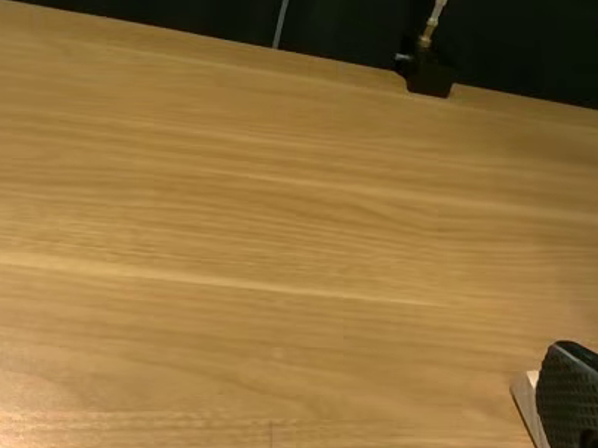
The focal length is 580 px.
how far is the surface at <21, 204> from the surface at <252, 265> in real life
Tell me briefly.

Roughly 13.8 cm.

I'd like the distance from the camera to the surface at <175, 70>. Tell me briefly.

It's roughly 50.4 cm from the lens.

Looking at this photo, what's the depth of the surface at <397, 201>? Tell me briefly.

Depth: 43.0 cm.

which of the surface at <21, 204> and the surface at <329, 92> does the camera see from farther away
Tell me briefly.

the surface at <329, 92>

